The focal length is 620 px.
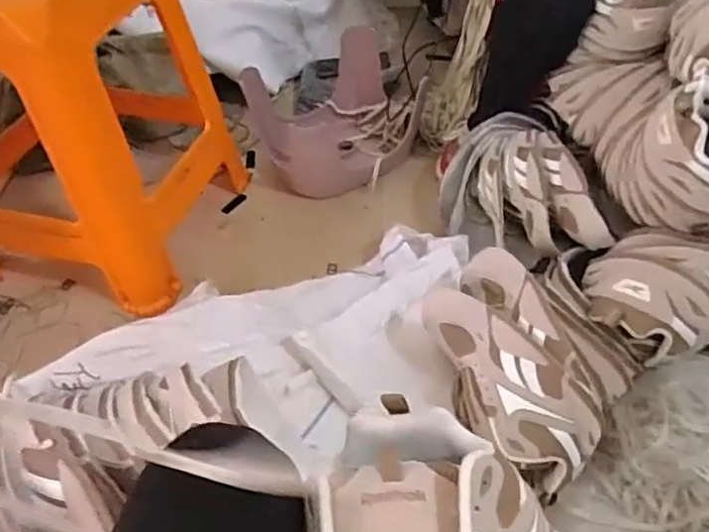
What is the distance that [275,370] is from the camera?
2.549 feet

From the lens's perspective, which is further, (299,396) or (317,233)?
(317,233)

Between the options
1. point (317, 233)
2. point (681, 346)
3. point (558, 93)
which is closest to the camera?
point (681, 346)

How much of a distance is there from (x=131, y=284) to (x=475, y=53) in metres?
0.694

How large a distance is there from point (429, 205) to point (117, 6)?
1.927 feet

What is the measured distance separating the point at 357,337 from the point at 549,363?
0.260 metres

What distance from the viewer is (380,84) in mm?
1262

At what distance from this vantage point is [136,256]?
0.937 m

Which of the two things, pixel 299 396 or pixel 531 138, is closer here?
pixel 299 396

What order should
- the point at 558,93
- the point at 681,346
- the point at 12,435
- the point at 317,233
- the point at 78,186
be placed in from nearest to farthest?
the point at 12,435 < the point at 681,346 < the point at 78,186 < the point at 558,93 < the point at 317,233

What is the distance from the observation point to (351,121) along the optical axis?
1.225 meters

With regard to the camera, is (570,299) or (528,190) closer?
(570,299)

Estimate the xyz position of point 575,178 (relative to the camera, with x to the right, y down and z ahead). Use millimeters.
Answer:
(304, -120, 846)

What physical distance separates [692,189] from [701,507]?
35.9 centimetres

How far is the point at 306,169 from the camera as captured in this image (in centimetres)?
104.8

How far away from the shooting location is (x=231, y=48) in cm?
129.9

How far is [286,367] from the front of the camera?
790 millimetres

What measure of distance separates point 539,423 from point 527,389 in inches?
1.47

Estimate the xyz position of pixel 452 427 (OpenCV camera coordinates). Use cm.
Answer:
(6.5, 10.7, 41.1)

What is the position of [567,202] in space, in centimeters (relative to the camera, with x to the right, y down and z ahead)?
(29.6, -8.8, 85.4)

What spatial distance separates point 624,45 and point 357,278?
1.629 feet

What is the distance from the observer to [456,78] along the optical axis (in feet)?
3.696

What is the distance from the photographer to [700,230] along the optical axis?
0.777 metres
